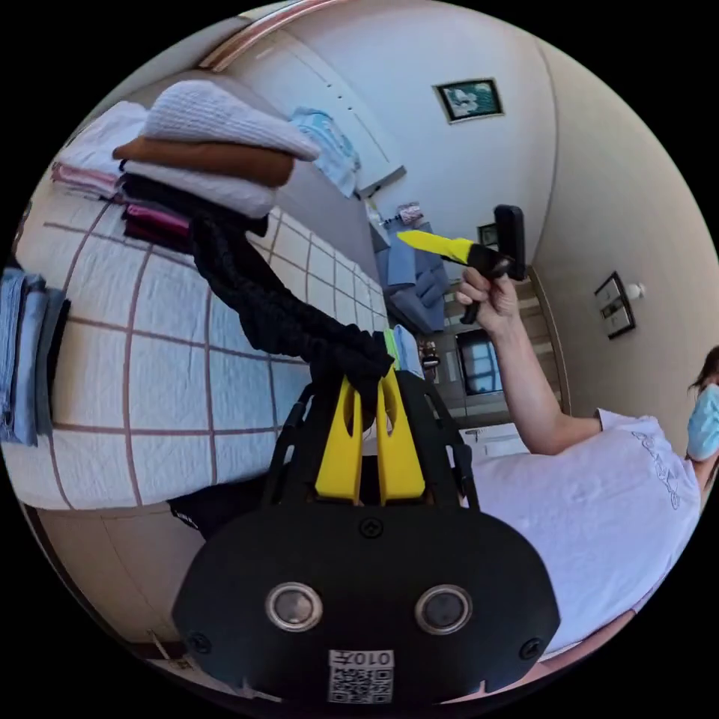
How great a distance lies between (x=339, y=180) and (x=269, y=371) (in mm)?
1714

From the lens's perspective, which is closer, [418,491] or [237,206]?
[418,491]

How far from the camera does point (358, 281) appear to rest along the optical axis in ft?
3.748

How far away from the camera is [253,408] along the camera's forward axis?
1.442ft

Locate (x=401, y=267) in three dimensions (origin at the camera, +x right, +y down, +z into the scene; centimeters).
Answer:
(44.5, -116.3, 228.8)

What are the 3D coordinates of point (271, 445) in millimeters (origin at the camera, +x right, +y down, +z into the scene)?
(-220, 190, 456)

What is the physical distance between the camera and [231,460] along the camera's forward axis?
1.168 feet

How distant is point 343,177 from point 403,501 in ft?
6.697

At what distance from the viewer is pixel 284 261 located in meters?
0.656

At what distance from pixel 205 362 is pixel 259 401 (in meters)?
0.154

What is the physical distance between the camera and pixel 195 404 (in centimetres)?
32.7

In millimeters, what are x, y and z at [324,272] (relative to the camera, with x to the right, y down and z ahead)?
(-170, -412, 862)

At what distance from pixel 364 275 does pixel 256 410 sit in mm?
1076

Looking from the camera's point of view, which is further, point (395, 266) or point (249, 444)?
point (395, 266)

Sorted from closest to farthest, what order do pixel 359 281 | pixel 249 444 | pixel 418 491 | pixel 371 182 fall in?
pixel 418 491, pixel 249 444, pixel 359 281, pixel 371 182

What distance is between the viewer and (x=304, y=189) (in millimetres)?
885

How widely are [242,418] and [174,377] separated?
16.9 cm

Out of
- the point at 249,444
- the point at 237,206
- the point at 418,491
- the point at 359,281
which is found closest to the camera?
the point at 418,491

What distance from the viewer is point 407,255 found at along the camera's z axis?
7.545ft

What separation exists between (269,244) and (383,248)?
218.9cm

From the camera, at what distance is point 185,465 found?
0.273 m

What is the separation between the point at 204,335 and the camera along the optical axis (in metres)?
0.372

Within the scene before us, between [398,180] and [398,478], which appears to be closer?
[398,478]
